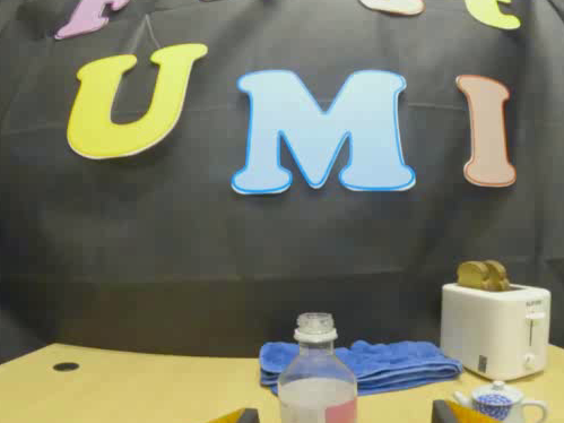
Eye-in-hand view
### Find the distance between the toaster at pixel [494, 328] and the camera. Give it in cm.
48.1 cm

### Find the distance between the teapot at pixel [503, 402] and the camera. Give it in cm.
28.5 cm

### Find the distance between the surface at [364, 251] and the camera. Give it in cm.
70.9 cm

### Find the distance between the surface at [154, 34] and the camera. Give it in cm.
87.7 cm

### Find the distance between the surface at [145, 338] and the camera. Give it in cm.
72.9 cm

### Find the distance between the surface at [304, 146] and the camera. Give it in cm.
76.0 cm

